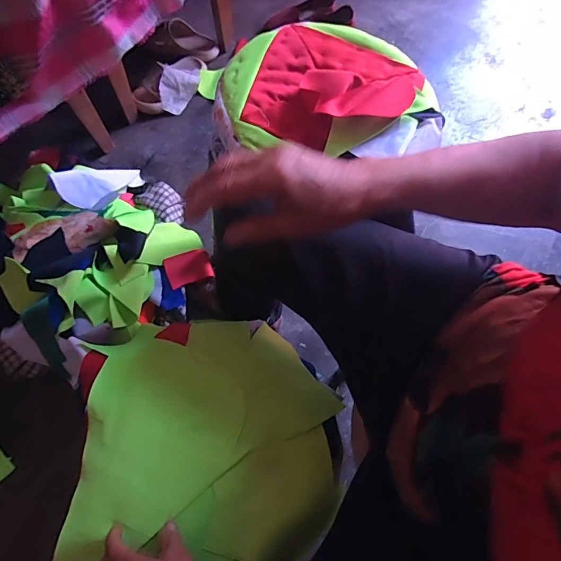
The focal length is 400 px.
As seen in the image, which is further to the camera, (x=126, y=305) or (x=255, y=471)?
(x=126, y=305)

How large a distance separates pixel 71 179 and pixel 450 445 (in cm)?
78.9

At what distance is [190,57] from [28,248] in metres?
0.697

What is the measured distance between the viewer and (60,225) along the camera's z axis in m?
0.793

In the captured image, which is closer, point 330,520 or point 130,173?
point 330,520

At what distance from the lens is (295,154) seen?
300 mm

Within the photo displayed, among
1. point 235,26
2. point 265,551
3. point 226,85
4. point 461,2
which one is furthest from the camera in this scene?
point 461,2

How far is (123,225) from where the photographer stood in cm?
76.4

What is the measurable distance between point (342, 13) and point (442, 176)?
1.154 m

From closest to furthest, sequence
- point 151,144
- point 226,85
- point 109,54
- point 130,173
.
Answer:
point 226,85 < point 109,54 < point 130,173 < point 151,144

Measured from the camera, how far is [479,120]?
110.8 cm

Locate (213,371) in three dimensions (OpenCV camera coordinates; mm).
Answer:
(-85, 116, 510)

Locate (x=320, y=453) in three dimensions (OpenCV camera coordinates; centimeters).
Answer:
(4.8, 21.2, 49.3)

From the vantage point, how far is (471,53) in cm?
122.4

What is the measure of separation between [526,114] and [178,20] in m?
1.009

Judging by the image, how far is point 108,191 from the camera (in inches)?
32.75

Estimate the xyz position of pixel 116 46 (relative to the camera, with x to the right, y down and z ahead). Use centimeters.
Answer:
(-29.6, -42.4, 72.7)

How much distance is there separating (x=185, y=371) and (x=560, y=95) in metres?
1.298

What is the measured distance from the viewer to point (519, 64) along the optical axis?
1201 mm

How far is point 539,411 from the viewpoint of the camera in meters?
0.246

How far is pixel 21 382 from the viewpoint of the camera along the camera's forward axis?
31.91 inches

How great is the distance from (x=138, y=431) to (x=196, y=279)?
39.8 cm

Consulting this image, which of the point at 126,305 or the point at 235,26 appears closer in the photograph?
the point at 126,305
